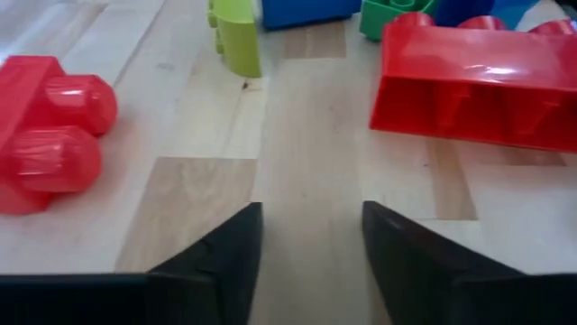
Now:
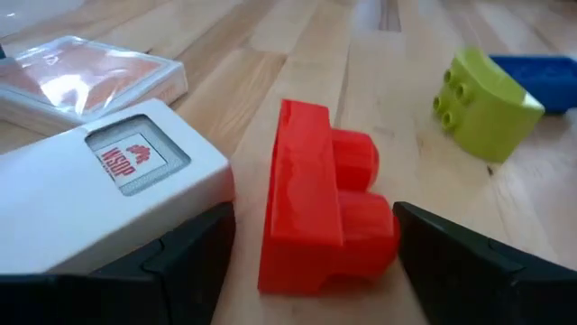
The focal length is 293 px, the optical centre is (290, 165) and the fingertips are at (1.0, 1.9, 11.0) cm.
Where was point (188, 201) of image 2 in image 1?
out of view
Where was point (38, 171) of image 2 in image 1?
out of view
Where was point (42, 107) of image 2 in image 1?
out of view
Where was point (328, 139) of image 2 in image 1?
[34, 86]
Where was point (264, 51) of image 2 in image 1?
[85, 1]
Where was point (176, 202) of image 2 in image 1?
out of view
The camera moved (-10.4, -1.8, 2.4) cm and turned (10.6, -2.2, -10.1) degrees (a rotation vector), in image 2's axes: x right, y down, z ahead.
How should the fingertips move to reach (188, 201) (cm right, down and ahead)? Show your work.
Match in image 1: out of view, so can't triangulate
Estimated depth ≈ 9.8 cm
Right of the camera = (x - centre x) · depth / focal length = (188 - 290) · 9.8 / 293 = -3.4 cm
Down from the camera = (y - centre y) · depth / focal length = (201 - 165) · 9.8 / 293 = 1.2 cm
From the fingertips = (right, down, depth) - fingertips = (-3.4, 1.2, 9.8) - (1.0, 1.9, 11.0) = (-4.4, -0.7, -1.2) cm
Is that point where the fingertips would close? maybe
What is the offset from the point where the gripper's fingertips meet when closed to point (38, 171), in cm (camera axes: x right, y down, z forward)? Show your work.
Match in image 1: out of view, so can't triangulate
Estimated depth ≈ 9.9 cm
Right of the camera = (x - centre x) · depth / focal length = (38 - 290) · 9.9 / 293 = -8.5 cm
Down from the camera = (y - centre y) · depth / focal length = (171 - 165) · 9.9 / 293 = 0.2 cm
From the fingertips = (right, down, depth) - fingertips = (-8.5, 0.2, 9.9) - (1.0, 1.9, 11.0) = (-9.5, -1.7, -1.1) cm
Is that point where the fingertips would close? no
